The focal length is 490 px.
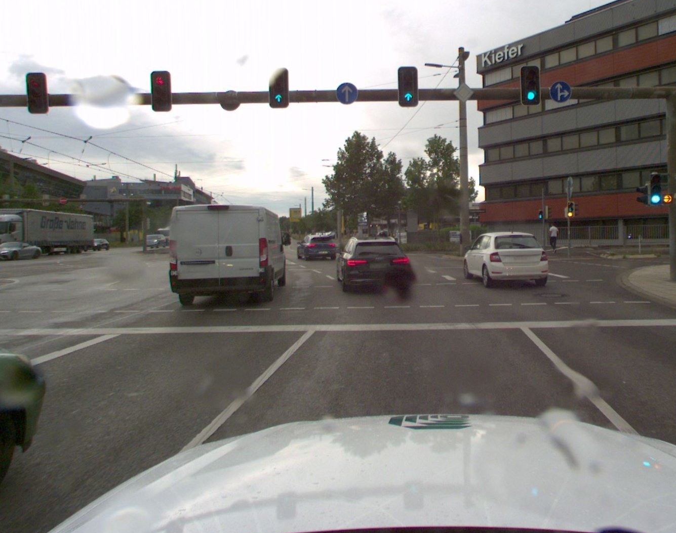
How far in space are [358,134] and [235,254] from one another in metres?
36.6

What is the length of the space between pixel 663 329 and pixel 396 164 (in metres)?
39.7

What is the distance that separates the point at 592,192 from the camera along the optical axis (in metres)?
39.4

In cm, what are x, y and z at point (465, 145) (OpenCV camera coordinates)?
(714, -666, 2635)

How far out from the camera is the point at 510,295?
10913mm

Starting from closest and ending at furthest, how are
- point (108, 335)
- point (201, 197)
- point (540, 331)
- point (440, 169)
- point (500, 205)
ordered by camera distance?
1. point (540, 331)
2. point (108, 335)
3. point (201, 197)
4. point (440, 169)
5. point (500, 205)

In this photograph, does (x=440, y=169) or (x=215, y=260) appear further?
(x=440, y=169)

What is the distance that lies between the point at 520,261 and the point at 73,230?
5410 centimetres

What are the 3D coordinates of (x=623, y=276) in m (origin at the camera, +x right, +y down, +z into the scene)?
(8.50, 0.34, 13.53)

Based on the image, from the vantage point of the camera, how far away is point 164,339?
313 inches

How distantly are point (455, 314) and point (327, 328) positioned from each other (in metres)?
2.35

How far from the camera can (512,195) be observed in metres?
47.1

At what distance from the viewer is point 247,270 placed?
427 inches

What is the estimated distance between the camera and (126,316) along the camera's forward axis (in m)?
10.7

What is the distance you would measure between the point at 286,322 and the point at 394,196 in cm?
3567

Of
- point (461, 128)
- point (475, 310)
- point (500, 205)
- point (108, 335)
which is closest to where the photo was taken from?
point (108, 335)

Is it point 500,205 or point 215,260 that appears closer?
point 215,260

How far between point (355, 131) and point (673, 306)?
130ft

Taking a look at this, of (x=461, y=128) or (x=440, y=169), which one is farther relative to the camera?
(x=440, y=169)

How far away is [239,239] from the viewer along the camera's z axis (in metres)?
10.8

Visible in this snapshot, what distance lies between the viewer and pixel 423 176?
3523 centimetres

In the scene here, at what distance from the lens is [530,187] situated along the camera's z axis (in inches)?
1779

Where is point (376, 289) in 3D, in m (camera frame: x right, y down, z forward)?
(1.01, 0.56, 12.20)
